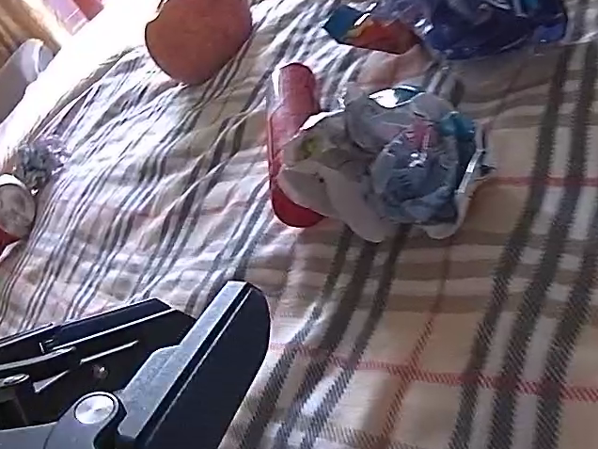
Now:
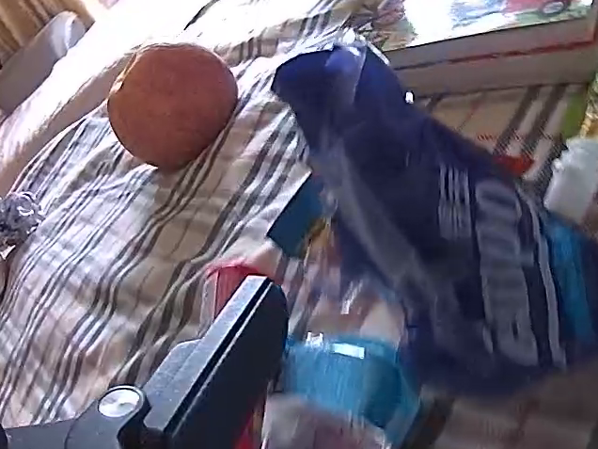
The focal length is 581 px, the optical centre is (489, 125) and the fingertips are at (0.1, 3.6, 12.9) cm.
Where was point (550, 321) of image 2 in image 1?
out of view
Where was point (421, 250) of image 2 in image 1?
out of view
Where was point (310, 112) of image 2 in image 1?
out of view
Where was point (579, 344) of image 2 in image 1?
[531, 10]
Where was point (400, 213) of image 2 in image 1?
out of view
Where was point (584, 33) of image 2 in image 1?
out of view
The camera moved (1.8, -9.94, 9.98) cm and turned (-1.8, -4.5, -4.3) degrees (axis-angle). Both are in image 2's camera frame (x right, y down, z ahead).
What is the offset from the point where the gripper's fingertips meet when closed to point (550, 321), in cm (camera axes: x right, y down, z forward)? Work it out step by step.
In image 1: out of view, so can't triangulate
Depth ≈ 12.4 cm
Right of the camera ≈ 1.4 cm
Down from the camera ≈ 4.4 cm
Offset = (right, down, depth) - fingertips = (1.4, 4.4, 12.4) - (0.1, 3.6, 12.9) = (1.3, 0.8, -0.5) cm
Would closing now pinch that exact spot? yes
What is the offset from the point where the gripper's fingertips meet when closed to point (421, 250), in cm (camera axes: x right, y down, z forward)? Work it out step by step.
In image 1: out of view, so can't triangulate
Depth ≈ 12.8 cm
Right of the camera = (x - centre x) * depth / focal length = (421 - 489) * 12.8 / 581 = -1.5 cm
Down from the camera = (y - centre y) * depth / focal length = (250 - 125) * 12.8 / 581 = 2.8 cm
Offset = (right, down, depth) - fingertips = (-1.5, 2.8, 12.8) - (0.1, 3.6, 12.9) = (-1.6, -0.8, -0.1) cm
Would closing now pinch that exact spot? yes
